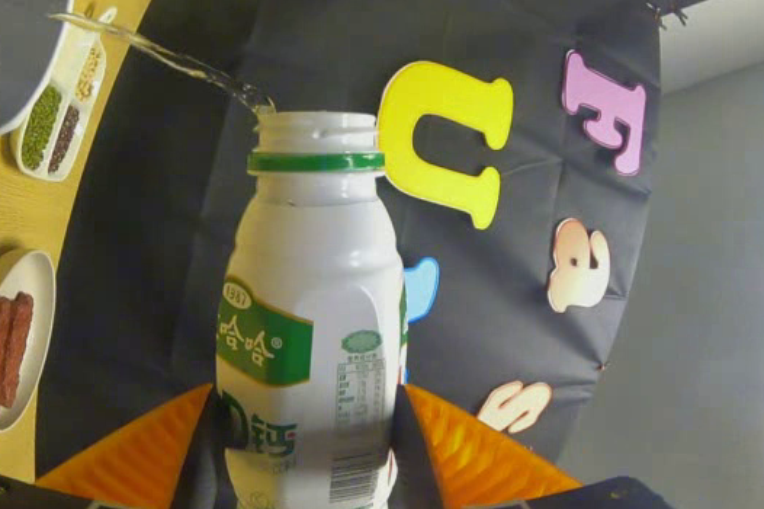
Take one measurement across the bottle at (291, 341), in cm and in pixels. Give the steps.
Actual size ≈ 4.9 cm
Edge pixels: (217, 341), (404, 341)
Size in the image = 404 - 217 = 187 px
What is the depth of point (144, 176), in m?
0.764
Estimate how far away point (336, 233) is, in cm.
11.2
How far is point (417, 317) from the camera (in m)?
0.934
